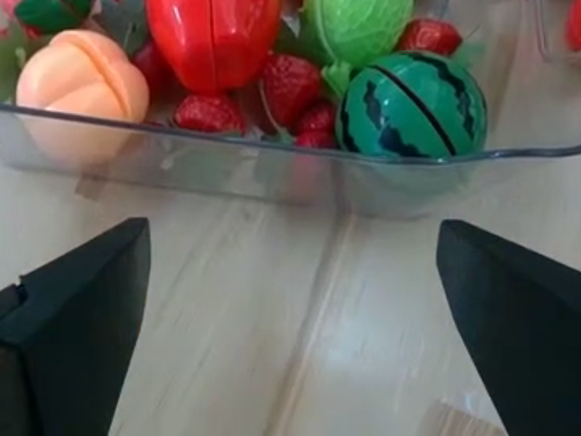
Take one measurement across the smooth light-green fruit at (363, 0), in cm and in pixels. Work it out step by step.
Real size ≈ 5.1 cm
Endpoints: (305, 0), (413, 0)
Apparent size = 413 - 305 = 108 px
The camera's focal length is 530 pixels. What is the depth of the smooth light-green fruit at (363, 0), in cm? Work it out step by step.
Distance from the camera = focal length * real size / apparent size = 530 * 5.1 / 108 = 25.0 cm
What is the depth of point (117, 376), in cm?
8.7
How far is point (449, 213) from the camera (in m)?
0.244
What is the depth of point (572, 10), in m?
0.267
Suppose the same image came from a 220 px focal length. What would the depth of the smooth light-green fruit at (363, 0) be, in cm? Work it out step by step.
Distance from the camera = focal length * real size / apparent size = 220 * 5.1 / 108 = 10.4 cm
